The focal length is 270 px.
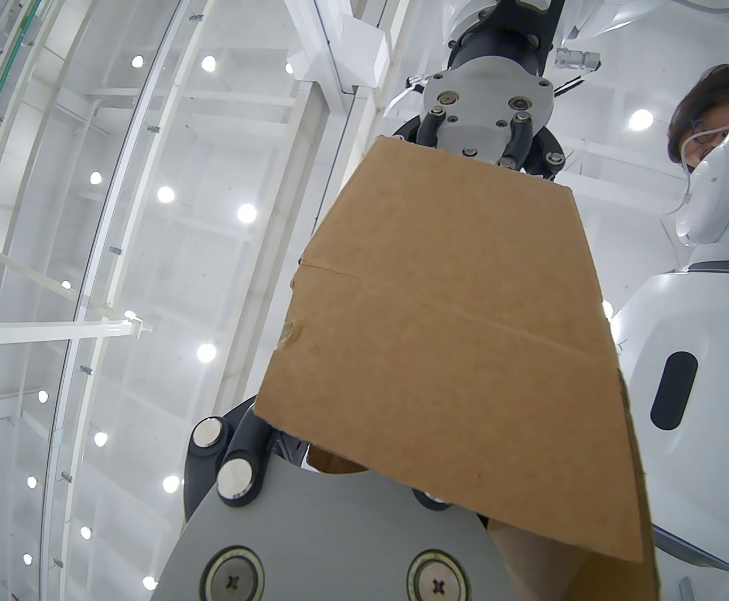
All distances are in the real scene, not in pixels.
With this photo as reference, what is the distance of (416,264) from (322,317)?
32mm

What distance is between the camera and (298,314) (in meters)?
0.074

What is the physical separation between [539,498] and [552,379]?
0.026 metres

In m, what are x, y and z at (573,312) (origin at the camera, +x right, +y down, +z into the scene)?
(0.063, 0.005, 0.071)

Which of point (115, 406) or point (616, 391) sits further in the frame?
point (115, 406)

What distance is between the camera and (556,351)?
0.217ft

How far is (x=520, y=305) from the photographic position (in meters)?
0.073

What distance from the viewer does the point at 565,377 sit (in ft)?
0.207

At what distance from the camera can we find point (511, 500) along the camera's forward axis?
2.07 inches

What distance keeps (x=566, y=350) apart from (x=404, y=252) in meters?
0.051

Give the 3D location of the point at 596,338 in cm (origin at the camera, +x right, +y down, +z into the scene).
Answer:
(6.7, 1.2, 6.8)

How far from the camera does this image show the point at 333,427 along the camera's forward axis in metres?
0.061

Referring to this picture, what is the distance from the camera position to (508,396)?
6.1cm

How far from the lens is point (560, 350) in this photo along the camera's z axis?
0.217 ft

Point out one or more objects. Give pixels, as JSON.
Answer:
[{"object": "carton", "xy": [455, 352]}]

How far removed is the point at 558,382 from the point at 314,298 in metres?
0.065
